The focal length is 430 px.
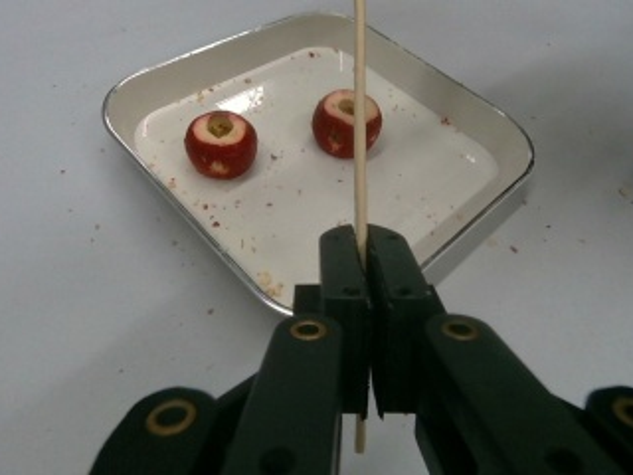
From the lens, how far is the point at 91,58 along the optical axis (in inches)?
8.85

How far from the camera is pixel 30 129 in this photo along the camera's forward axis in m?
0.191

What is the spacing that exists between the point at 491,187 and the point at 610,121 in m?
0.107

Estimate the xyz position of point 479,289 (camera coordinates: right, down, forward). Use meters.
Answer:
(0.064, 0.021, 0.168)

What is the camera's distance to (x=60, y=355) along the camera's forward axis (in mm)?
136

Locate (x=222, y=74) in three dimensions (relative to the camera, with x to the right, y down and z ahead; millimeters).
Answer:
(-48, -83, 219)

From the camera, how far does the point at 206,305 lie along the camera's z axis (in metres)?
0.151

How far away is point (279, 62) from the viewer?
0.772ft

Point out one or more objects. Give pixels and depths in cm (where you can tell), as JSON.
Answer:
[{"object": "tray", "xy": [479, 127], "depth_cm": 21.3}, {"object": "skewer", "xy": [361, 119]}]

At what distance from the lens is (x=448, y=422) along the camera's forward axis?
64 millimetres

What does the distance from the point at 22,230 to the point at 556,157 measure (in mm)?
245

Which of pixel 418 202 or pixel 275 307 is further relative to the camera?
pixel 418 202

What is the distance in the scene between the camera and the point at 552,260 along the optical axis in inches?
7.11

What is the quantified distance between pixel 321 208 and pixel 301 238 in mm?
18

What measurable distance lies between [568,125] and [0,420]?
28.3 centimetres

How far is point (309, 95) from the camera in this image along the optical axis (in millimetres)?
221

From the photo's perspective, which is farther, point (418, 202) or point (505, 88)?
point (505, 88)

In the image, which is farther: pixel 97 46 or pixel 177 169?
pixel 97 46
